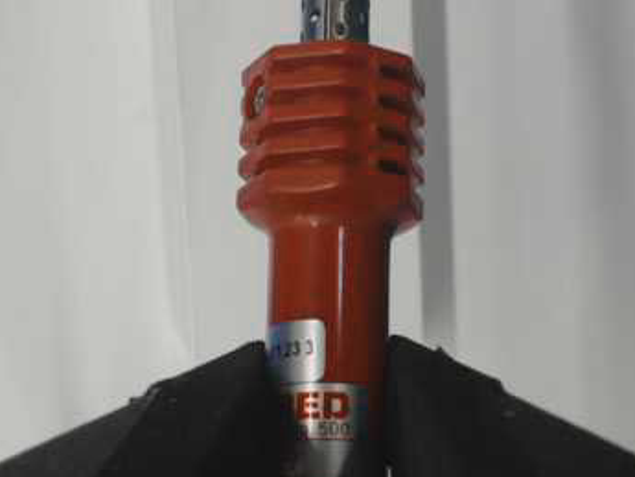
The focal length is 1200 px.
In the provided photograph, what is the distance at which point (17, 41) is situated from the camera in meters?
0.290

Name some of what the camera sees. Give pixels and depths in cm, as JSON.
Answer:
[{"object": "soldering iron", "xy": [332, 183], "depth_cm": 15.0}]

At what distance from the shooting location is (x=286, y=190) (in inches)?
5.99

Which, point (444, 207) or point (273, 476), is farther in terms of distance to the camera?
point (444, 207)

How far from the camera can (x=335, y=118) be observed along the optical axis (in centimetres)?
15.2

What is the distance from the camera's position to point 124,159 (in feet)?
0.973

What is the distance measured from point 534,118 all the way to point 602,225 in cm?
3.4

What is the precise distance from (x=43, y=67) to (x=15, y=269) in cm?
5.0

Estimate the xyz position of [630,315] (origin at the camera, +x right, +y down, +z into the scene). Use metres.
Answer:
(0.085, 0.021, 0.322)

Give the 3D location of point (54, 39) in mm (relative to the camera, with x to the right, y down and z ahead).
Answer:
(-63, -48, 291)

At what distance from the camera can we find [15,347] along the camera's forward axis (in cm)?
29.6

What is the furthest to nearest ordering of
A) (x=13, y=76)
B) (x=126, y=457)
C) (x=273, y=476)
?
(x=13, y=76), (x=273, y=476), (x=126, y=457)

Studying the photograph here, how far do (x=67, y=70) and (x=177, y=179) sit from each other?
37 mm

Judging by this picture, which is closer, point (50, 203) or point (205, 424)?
point (205, 424)

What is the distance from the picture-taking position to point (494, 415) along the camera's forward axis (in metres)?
0.113

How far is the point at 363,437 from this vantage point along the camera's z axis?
150mm

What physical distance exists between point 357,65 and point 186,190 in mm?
141

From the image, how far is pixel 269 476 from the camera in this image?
15.0 centimetres
